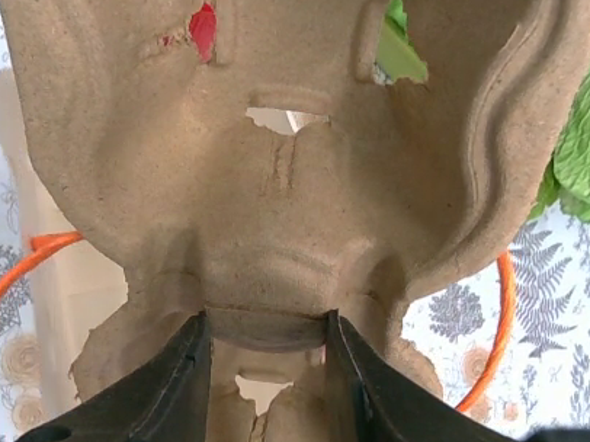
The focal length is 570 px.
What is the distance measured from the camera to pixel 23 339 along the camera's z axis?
1.415 feet

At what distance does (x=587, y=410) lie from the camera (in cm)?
59.7

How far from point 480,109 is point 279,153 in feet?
0.179

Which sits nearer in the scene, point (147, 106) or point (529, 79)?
point (529, 79)

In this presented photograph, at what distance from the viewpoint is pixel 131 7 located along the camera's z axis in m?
0.118

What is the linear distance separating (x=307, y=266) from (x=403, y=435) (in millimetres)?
64

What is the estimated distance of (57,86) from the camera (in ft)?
0.356

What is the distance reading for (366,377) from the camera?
10.0 centimetres

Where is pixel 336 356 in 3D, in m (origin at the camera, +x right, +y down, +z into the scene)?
(0.009, 0.029, 0.119)

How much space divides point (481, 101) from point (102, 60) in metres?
0.073

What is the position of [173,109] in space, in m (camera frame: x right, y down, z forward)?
(-0.030, -0.028, 0.144)

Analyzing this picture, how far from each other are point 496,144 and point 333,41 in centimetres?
5.6

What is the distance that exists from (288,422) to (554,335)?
524mm

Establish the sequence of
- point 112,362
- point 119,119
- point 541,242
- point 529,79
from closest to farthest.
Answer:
point 529,79
point 119,119
point 112,362
point 541,242

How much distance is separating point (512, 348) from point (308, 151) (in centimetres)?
50.3

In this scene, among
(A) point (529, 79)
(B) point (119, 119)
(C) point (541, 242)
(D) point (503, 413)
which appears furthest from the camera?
(C) point (541, 242)

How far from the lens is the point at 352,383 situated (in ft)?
0.320

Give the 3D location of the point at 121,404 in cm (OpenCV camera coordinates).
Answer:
(-2.7, 2.8, 8.5)

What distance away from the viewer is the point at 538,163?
11.1 centimetres

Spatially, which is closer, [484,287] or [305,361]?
[305,361]

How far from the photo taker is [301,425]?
0.155 metres

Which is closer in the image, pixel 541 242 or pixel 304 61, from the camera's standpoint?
pixel 304 61

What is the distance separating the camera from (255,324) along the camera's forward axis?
0.464ft
